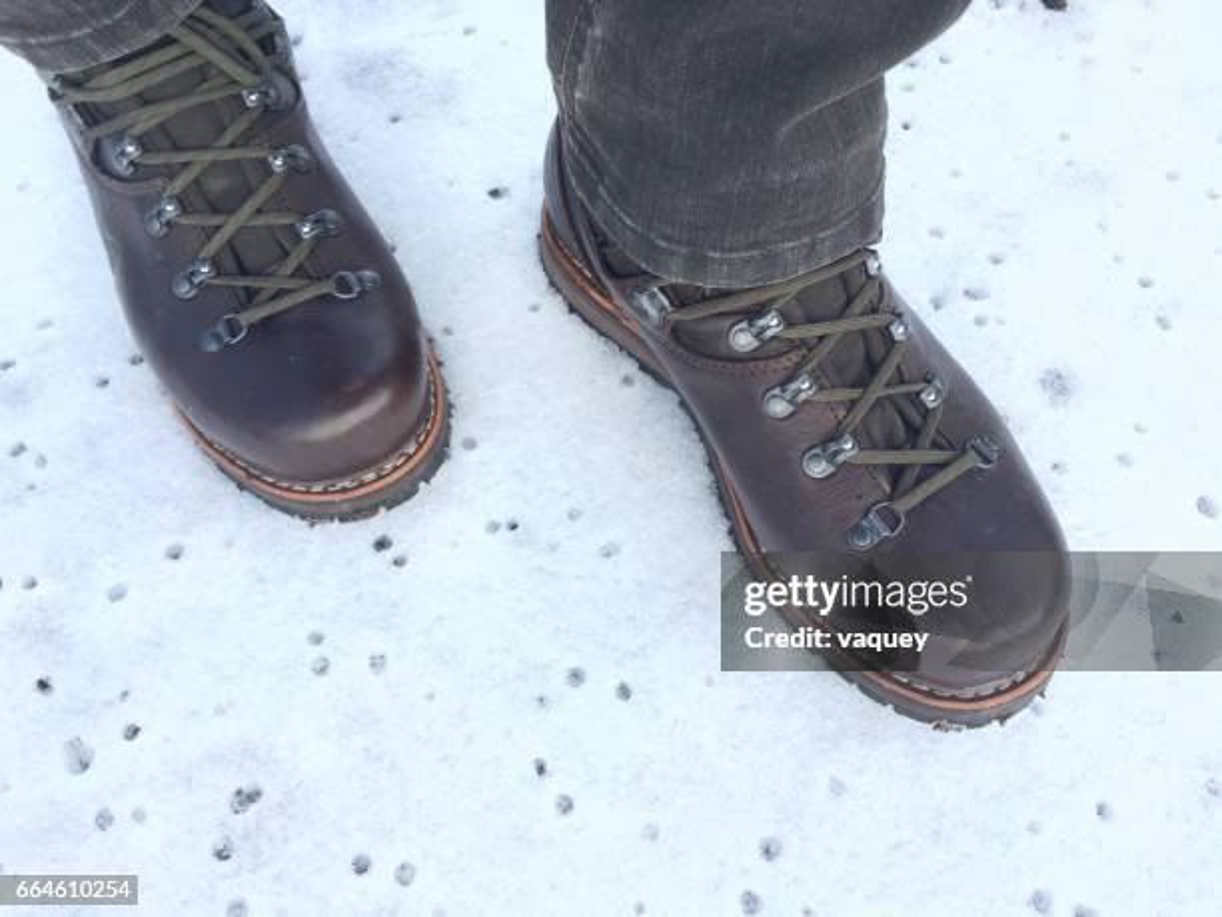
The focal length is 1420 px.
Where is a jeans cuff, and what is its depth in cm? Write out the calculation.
Position in the image: (725, 262)
Opposite edges: (594, 218), (873, 242)
Size in the image = sqrt((873 - 594)^2 + (242 - 218)^2) = 280 px
Physical size ≈ 10.2 cm
Depth = focal length * physical size / size in the image = 1420 * 10.2 / 280 = 51.7 cm
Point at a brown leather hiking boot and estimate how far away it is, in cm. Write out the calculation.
Position in the image: (845, 458)
Opposite edges: (550, 146), (1053, 670)
Size in the image = sqrt((1053 - 550)^2 + (670 - 146)^2) = 726 px
Physical size ≈ 28.8 cm
Depth = focal length * physical size / size in the image = 1420 * 28.8 / 726 = 56.3 cm
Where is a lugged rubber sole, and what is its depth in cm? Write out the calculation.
Position in the image: (747, 544)
Opposite edges: (540, 236), (975, 724)
Size in the image = sqrt((975 - 540)^2 + (724 - 236)^2) = 654 px
Physical size ≈ 26.4 cm
Depth = focal length * physical size / size in the image = 1420 * 26.4 / 654 = 57.3 cm
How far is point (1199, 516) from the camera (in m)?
0.623
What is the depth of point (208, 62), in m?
0.581
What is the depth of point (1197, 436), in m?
0.641
